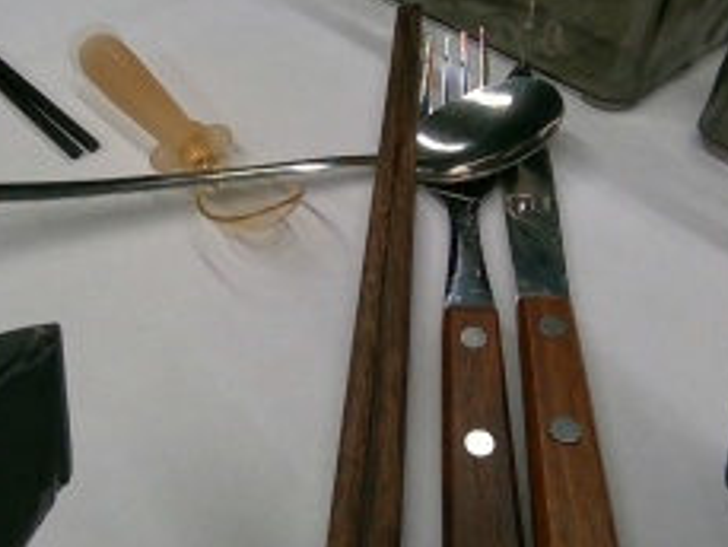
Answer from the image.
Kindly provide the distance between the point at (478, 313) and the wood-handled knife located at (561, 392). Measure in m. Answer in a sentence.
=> As the crow flies, the point at (478, 313) to the wood-handled knife located at (561, 392) is 0.027 m.
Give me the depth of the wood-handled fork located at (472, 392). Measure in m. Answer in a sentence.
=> The wood-handled fork located at (472, 392) appears at a camera distance of 0.147 m.
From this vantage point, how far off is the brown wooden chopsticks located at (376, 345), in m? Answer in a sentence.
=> The range from the camera to the brown wooden chopsticks located at (376, 345) is 0.161 m.
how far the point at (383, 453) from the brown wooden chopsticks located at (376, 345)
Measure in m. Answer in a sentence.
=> The point at (383, 453) and the brown wooden chopsticks located at (376, 345) are 0.028 m apart.
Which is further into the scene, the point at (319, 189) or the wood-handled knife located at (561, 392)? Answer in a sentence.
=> Of the pair the point at (319, 189) and the wood-handled knife located at (561, 392), the one farther out is the point at (319, 189).
